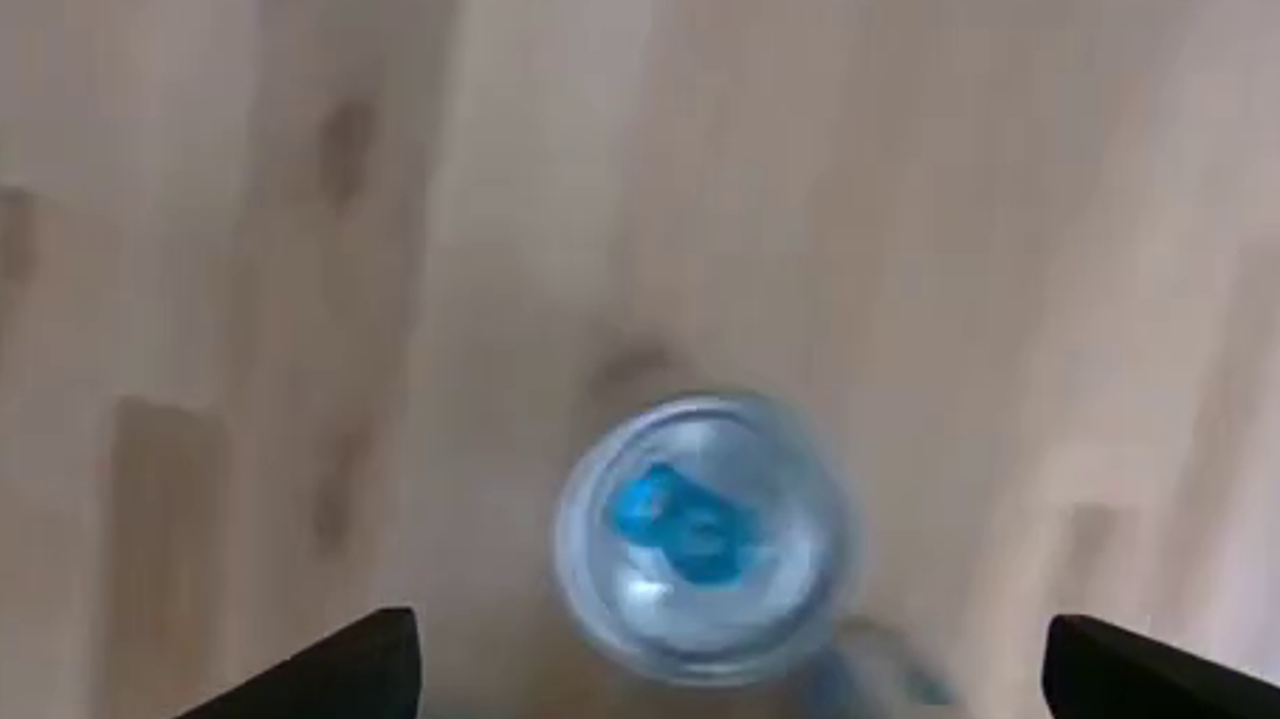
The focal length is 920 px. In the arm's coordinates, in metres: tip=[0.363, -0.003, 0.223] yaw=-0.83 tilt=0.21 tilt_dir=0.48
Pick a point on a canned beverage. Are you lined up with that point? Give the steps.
Canned beverage: pixel (703, 517)
Where the gripper would land: (710, 544)
Error right in the picture ~ -0.001 m
Error up in the picture ~ 0.005 m
Picture right, in the arm's axes = (cos(yaw), sin(yaw)) = (cos(-0.83), sin(-0.83)) = (0.675, -0.738)
Picture up, in the arm's axes = (-sin(yaw), cos(yaw)) = (0.738, 0.675)
Move = error right * picture right + error up * picture up = -0.001 * (0.675, -0.738) + 0.005 * (0.738, 0.675) = (0.003, 0.004) m
Target = tip + move = (0.363, -0.003) + (0.003, 0.004) = (0.366, 0.001) m
Length of the move = sqrt(0.003**2 + 0.004**2) = 0.005 m
Lined up (within 0.02 m)? 0.005 < 0.02, so yes
